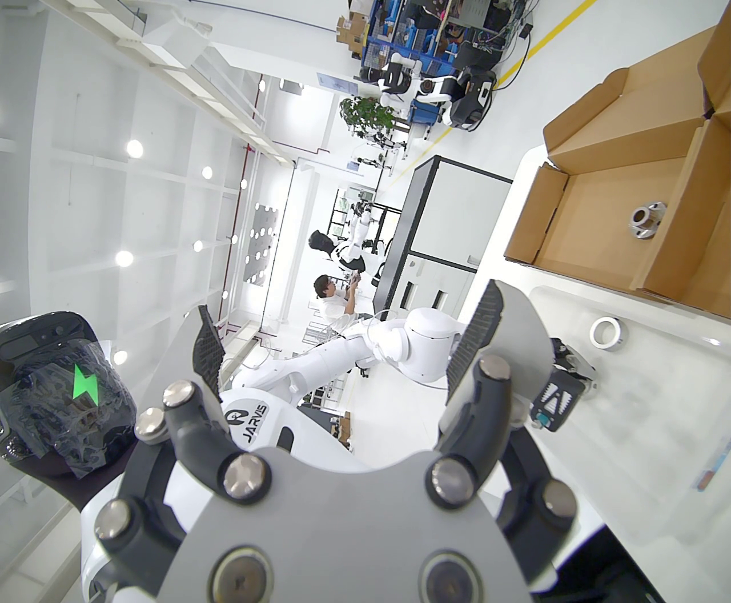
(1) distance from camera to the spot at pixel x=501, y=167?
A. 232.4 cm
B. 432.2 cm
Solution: A.
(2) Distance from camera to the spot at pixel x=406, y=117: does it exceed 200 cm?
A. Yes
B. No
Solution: A.
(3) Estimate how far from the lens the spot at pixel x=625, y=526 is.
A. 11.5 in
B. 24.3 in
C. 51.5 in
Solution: A.
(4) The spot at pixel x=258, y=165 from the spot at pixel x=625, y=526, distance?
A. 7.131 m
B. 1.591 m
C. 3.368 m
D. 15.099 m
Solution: A.
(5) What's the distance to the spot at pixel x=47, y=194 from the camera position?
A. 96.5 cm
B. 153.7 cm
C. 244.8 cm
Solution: C.
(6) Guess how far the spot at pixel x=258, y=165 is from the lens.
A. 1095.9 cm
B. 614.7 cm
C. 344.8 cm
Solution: B.
